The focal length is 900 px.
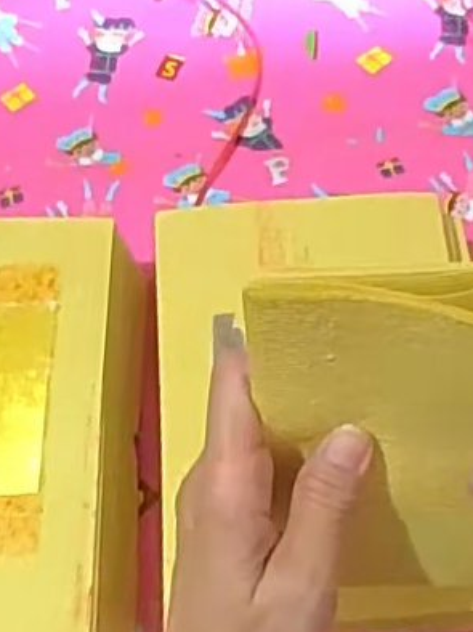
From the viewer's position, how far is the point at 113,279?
492 mm

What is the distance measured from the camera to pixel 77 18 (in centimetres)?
67.1

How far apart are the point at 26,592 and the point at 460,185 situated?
1.197 feet

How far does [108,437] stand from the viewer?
452 millimetres

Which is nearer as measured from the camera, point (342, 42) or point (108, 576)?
point (108, 576)

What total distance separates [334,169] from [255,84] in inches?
3.49

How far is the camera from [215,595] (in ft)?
0.920

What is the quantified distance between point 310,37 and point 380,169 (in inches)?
4.75

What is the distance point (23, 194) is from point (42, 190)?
1.3 cm

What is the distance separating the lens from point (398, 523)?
32.8cm

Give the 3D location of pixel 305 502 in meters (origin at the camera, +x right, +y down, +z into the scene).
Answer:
(0.023, 0.062, 0.295)

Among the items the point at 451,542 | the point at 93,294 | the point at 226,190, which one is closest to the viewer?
the point at 451,542

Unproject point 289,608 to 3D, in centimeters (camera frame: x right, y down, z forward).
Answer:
(1.6, 9.1, 27.4)

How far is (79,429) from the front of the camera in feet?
1.469

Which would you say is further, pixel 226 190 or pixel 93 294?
pixel 226 190

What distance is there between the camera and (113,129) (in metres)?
0.626

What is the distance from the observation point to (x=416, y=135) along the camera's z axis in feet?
1.990

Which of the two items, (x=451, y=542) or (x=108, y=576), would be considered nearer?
(x=451, y=542)

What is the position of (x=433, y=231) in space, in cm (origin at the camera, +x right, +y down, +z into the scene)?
(10.8, -4.6, 49.3)

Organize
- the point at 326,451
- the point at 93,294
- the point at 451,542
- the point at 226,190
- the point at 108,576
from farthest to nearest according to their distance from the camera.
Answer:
the point at 226,190, the point at 93,294, the point at 108,576, the point at 451,542, the point at 326,451

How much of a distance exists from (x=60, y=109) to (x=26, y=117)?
2.4cm

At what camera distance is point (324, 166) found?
600mm

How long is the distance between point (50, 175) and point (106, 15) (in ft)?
0.466
